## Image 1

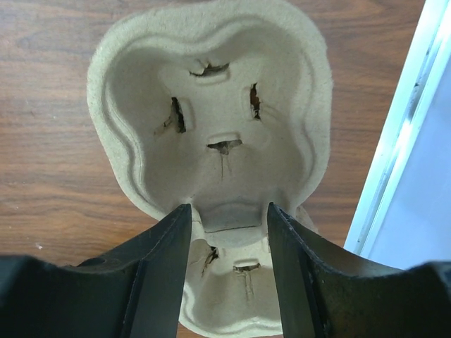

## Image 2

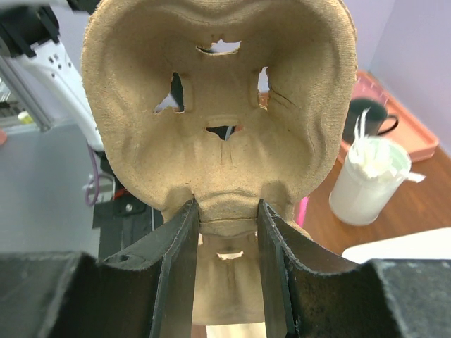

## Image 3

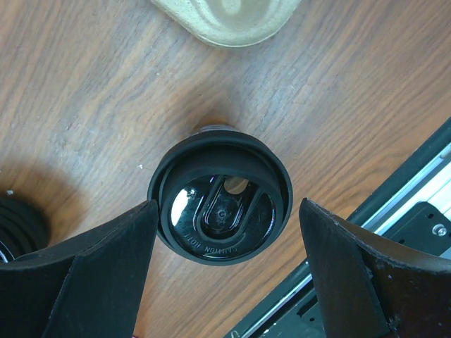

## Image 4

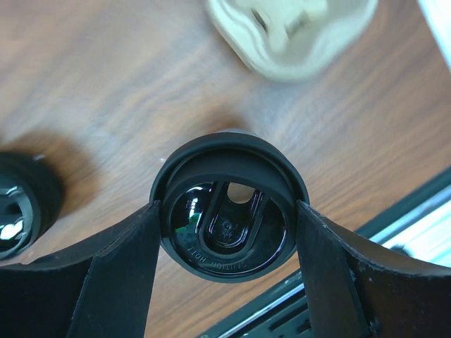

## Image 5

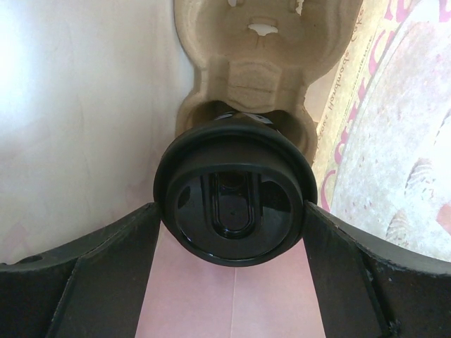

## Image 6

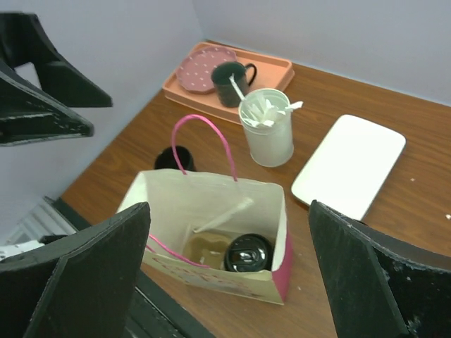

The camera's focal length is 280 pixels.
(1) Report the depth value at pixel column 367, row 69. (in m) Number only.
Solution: 0.702
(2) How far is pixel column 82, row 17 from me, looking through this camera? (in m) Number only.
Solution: 0.655
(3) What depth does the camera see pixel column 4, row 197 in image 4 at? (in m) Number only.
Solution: 0.234
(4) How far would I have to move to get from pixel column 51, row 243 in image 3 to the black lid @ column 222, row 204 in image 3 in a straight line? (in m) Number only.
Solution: 0.217
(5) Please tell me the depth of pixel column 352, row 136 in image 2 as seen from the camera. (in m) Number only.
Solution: 0.669
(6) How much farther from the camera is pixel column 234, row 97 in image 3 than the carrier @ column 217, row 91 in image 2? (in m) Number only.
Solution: 0.094
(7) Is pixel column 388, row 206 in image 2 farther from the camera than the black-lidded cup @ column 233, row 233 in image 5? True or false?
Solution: True.
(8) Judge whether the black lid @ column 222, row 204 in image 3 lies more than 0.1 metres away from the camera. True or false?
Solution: True.
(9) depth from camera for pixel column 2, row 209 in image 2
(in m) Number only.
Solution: 0.634
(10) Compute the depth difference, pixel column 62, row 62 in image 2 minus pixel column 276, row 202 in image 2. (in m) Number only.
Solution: 0.307
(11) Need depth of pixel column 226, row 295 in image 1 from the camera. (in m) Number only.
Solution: 0.215
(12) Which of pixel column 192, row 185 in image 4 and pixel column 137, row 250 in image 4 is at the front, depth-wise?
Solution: pixel column 137, row 250 in image 4
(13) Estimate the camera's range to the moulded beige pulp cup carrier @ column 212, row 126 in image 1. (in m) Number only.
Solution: 0.165
